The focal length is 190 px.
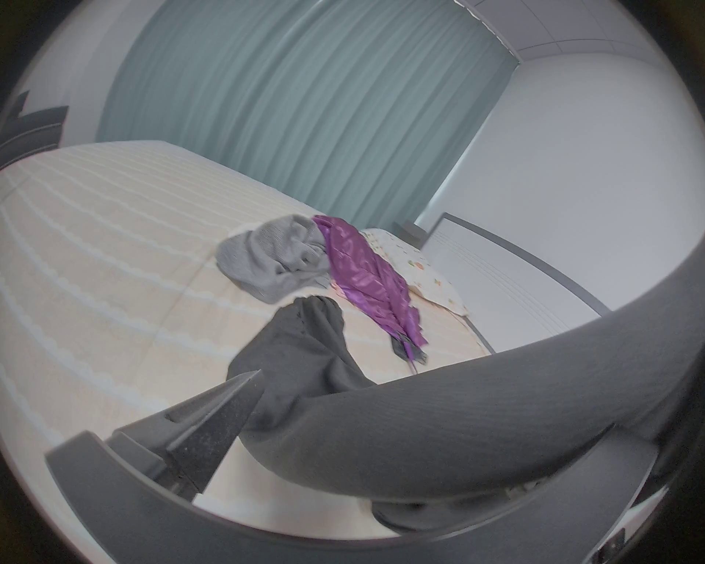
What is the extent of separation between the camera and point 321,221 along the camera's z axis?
16.22 inches

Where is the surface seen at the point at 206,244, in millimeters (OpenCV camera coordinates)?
(-276, -71, 305)

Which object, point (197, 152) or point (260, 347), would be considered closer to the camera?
point (260, 347)

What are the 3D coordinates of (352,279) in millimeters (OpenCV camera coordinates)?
(2, -4, 437)

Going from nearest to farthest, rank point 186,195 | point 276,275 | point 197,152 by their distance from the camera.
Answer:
point 276,275
point 186,195
point 197,152

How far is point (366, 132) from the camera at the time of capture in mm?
1179

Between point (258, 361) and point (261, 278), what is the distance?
12.6cm

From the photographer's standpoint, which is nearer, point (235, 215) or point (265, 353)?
point (265, 353)

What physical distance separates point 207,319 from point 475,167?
1720mm

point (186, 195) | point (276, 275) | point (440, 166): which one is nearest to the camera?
point (276, 275)

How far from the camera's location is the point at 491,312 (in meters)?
0.739

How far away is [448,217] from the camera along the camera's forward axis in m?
1.219

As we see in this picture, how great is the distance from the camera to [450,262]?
1.066m

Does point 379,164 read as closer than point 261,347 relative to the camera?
No

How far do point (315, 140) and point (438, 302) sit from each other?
52.48 inches

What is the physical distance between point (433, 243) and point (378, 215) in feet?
1.854

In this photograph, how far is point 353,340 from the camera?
0.332 meters

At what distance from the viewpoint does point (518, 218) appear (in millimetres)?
754

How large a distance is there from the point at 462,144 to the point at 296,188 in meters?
1.451

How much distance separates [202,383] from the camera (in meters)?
0.144

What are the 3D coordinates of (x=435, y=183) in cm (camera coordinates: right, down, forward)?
(73.8, -85.9, 147.4)

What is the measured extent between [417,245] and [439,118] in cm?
109.3

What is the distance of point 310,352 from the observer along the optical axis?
0.232m
